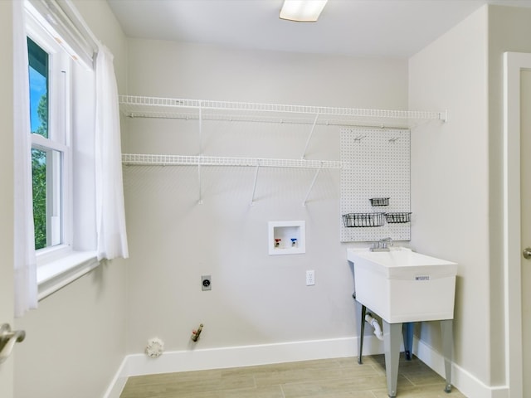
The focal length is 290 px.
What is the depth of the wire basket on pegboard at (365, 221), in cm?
232.2
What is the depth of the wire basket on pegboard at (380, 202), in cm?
231.8
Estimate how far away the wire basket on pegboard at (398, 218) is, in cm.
236.1
